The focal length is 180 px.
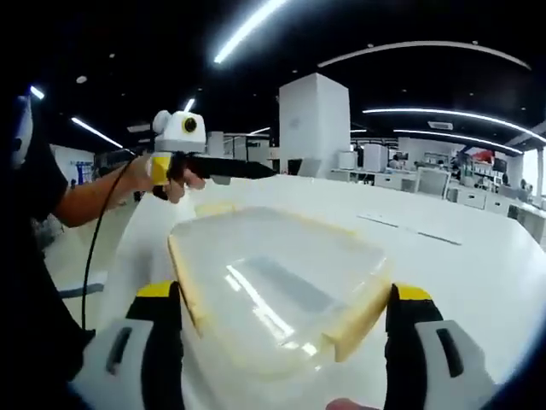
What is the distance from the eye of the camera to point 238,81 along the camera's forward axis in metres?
2.97

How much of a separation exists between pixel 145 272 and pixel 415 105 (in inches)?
204.62

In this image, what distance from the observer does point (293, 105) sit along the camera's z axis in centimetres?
309.7

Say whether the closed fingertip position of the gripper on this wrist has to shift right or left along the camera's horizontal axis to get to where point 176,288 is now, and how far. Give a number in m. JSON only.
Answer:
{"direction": "left", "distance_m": 0.077}

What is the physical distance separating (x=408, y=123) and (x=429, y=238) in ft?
19.79

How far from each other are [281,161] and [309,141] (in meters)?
0.85

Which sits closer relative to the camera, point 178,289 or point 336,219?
point 178,289

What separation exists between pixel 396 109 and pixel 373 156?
2.74m

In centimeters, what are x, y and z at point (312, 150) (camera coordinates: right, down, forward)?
(49.4, -96.8, 294.8)

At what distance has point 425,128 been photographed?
157.78 inches

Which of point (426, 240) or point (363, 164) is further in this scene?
point (363, 164)

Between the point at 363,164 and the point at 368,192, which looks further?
the point at 363,164

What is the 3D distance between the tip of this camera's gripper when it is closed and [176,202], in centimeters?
24.5

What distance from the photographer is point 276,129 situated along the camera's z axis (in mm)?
3709

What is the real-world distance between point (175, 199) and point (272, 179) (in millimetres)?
1023

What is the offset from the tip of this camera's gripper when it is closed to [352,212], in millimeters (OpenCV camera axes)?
(187, -42, 366)

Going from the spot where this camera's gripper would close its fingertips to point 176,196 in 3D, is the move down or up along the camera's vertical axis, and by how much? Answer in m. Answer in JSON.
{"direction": "up", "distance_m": 0.074}

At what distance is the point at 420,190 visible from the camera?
1.59m

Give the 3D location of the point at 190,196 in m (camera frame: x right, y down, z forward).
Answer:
(-0.427, -0.049, 0.748)

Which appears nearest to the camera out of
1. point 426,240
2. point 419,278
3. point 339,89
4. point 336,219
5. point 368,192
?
point 419,278

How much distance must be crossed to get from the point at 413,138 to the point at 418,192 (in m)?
4.72

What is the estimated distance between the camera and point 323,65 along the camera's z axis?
2342 millimetres

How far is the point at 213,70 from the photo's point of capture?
2.40m

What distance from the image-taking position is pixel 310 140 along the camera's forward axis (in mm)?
2939

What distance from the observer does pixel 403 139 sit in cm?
493.2

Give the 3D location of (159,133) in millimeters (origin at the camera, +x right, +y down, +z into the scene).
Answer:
(-190, -113, 209)

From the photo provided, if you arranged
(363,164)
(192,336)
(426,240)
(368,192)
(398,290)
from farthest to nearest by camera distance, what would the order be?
(363,164) > (368,192) > (426,240) > (192,336) > (398,290)
